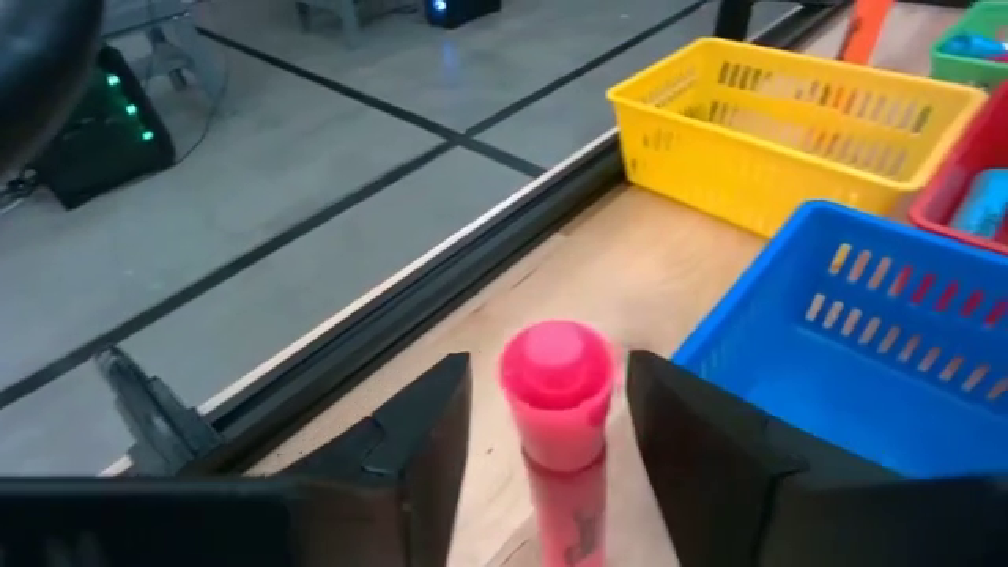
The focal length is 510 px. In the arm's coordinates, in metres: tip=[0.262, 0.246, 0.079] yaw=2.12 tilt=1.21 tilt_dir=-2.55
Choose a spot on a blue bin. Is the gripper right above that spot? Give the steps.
Blue bin: at (852, 337)
Where the gripper would land: (575, 551)
Gap right in the image ≈ 0.122 m
Gap up in the image ≈ 0.072 m
Image right, in the arm's axes = (cos(yaw), sin(yaw)) = (cos(2.12), sin(2.12)) = (-0.522, 0.853)
Image up, in the arm's axes = (-sin(yaw), cos(yaw)) = (-0.853, -0.522)
Move = gap right × image right + gap up × image up = 0.122 × (-0.522, 0.853) + 0.072 × (-0.853, -0.522) = (-0.125, 0.066) m
New position = tip + move = (0.262, 0.246) + (-0.125, 0.066) = (0.137, 0.312) m
Length of the move = √((-0.125)² + 0.066²) = 0.141 m
Lined up (within 0.02 m)? 0.141 ≥ 0.02, so no
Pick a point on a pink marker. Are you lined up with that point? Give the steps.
Pink marker: at (558, 361)
Where the gripper would land: (575, 551)
Gap right in the image ≈ 0.001 m
Gap up in the image ≈ -0.019 m, ignoring height (the point only appears above the landing spot because of the viewpoint)
Image right, in the arm's axes = (cos(yaw), sin(yaw)) = (cos(2.12), sin(2.12)) = (-0.522, 0.853)
Image up, in the arm's axes = (-sin(yaw), cos(yaw)) = (-0.853, -0.522)
Move = gap right × image right + gap up × image up = 0.001 × (-0.522, 0.853) + (-0.019) × (-0.853, -0.522) = (0.016, 0.011) m
New position = tip + move = (0.262, 0.246) + (0.016, 0.011) = (0.278, 0.257) m
Length of the move = √(0.016² + 0.011²) = 0.019 m
Lined up (within 0.02 m)? 0.019 < 0.02, so yes
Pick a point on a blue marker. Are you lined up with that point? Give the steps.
Blue marker: at (978, 219)
Where the gripper would land: (575, 551)
Gap right in the image ≈ 0.205 m
Gap up in the image ≈ 0.130 m
Image right, in the arm's axes = (cos(yaw), sin(yaw)) = (cos(2.12), sin(2.12)) = (-0.522, 0.853)
Image up, in the arm's axes = (-sin(yaw), cos(yaw)) = (-0.853, -0.522)
Move = gap right × image right + gap up × image up = 0.205 × (-0.522, 0.853) + 0.130 × (-0.853, -0.522) = (-0.218, 0.107) m
New position = tip + move = (0.262, 0.246) + (-0.218, 0.107) = (0.044, 0.353) m
Length of the move = √((-0.218)² + 0.107²) = 0.243 m
Lined up (within 0.02 m)? 0.243 ≥ 0.02, so no
